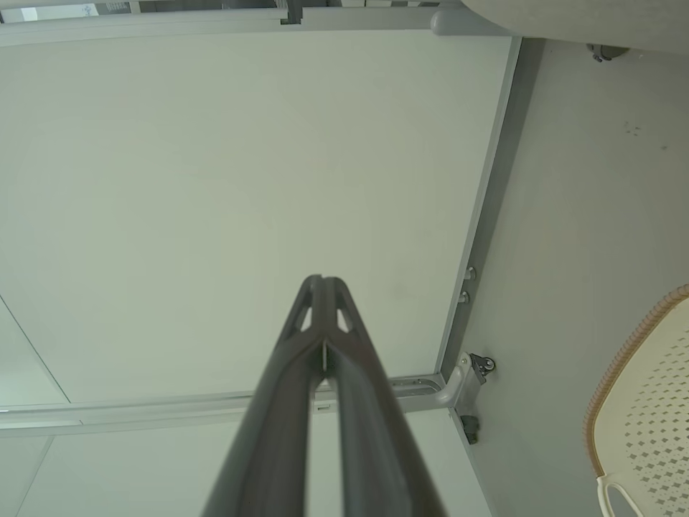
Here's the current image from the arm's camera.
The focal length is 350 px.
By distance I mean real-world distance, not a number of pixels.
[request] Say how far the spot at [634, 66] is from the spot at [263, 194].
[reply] They're about 25.5 inches apart.
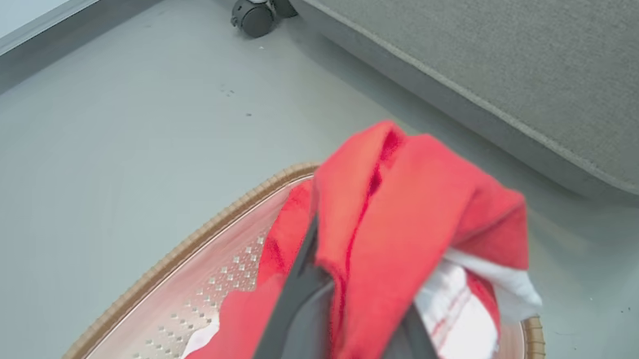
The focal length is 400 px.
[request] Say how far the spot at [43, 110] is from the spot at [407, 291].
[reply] They're about 26.5 inches apart.
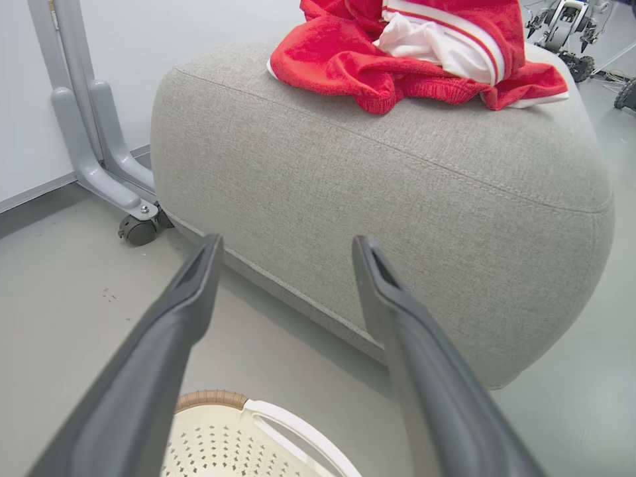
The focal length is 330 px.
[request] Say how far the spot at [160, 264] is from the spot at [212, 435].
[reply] They're about 13.3 inches apart.
